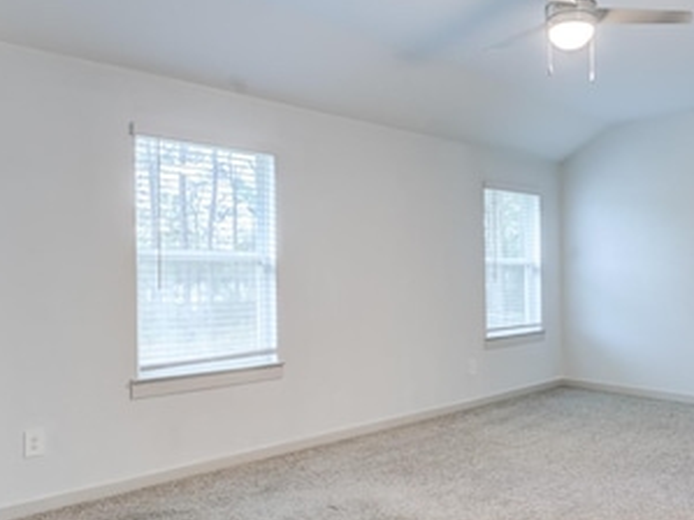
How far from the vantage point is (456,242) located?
5.61 meters

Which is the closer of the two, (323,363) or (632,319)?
(323,363)

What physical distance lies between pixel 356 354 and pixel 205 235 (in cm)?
144

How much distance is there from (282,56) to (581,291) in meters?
3.84

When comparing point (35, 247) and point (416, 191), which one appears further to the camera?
point (416, 191)

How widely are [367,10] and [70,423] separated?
2.74m

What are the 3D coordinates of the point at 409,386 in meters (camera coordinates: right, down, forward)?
(0.53, 1.03, 5.26)

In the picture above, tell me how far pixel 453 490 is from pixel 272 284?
5.96ft

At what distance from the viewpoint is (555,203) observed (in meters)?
6.48

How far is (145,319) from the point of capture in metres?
4.04

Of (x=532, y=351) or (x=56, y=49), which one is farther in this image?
(x=532, y=351)

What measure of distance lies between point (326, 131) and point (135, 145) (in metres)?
1.35

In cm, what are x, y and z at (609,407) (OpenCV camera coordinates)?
(230, 129, 542)

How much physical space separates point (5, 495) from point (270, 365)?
62.1 inches

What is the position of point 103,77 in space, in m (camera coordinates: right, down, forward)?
(-1.30, -0.99, 3.90)

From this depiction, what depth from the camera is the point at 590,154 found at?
6.22 m

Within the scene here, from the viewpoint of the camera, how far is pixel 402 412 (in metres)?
5.21

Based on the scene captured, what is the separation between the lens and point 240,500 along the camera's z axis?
3608 millimetres

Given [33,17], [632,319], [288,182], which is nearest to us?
[33,17]

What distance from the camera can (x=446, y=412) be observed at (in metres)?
5.46

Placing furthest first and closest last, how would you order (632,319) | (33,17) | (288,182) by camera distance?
(632,319) → (288,182) → (33,17)

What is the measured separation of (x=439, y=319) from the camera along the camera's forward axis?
215 inches

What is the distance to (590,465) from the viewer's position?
153 inches
